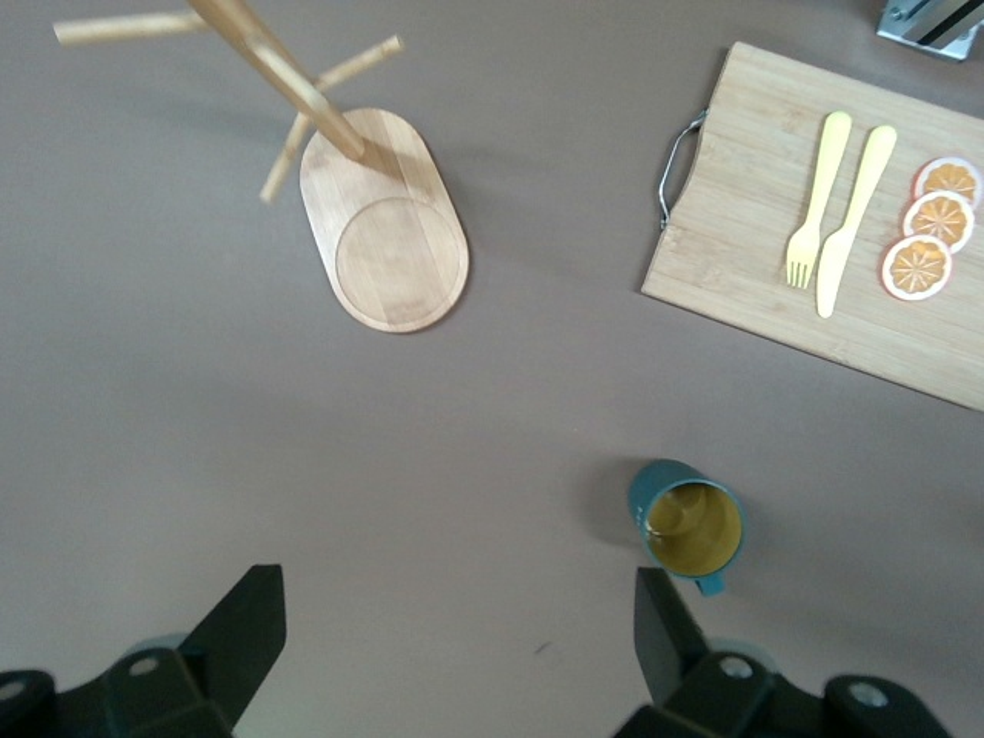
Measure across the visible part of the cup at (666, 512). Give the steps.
Real size: about 10.3 cm
Edges: (629, 492), (736, 551)
Apparent size = sqrt((736 - 629)^2 + (551 - 492)^2) = 122 px
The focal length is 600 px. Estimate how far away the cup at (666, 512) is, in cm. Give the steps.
Depth = focal length * real size / apparent size = 600 * 10.3 / 122 = 50.7 cm
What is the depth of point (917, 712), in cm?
9.2
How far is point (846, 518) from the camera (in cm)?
56.0
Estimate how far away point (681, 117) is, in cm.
55.4
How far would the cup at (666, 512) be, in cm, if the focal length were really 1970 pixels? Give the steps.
Depth = focal length * real size / apparent size = 1970 * 10.3 / 122 = 166.3 cm
